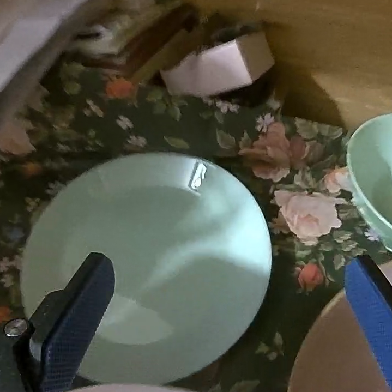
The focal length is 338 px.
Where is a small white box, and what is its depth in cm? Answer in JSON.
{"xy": [221, 68], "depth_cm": 23.7}
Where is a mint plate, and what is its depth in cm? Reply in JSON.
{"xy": [150, 264], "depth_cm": 22.9}
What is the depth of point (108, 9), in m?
0.24
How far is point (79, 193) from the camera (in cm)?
26.4
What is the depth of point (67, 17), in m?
0.20
